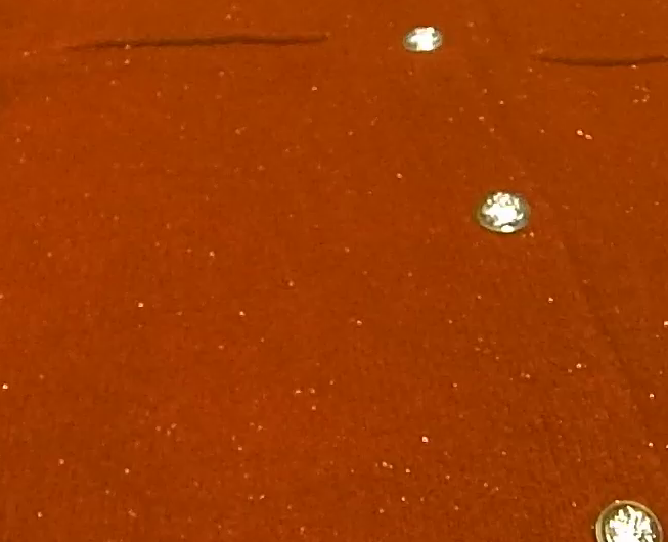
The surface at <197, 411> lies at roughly 18 centimetres from the camera.
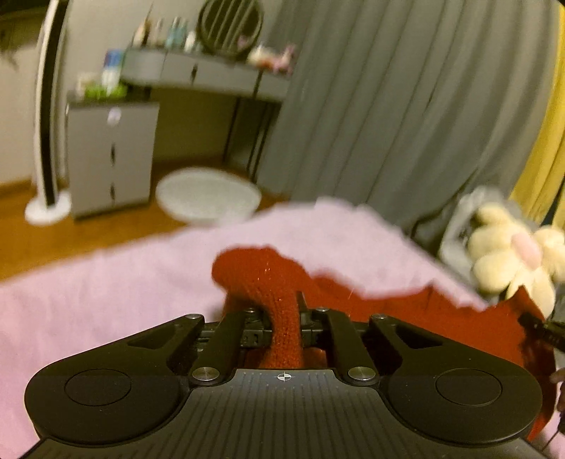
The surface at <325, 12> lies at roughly 107 centimetres from the camera.
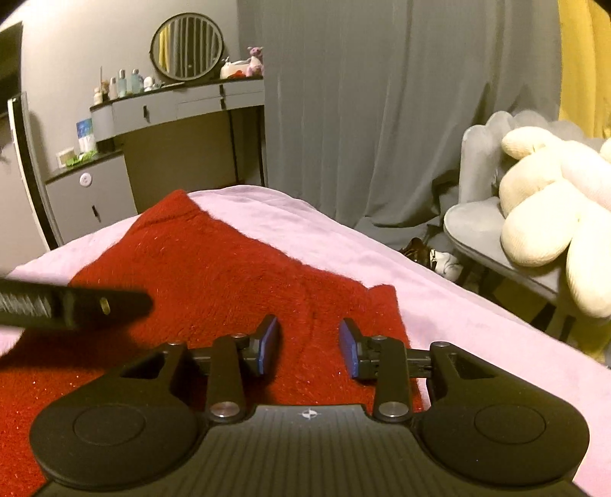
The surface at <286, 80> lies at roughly 113 centimetres from the camera.
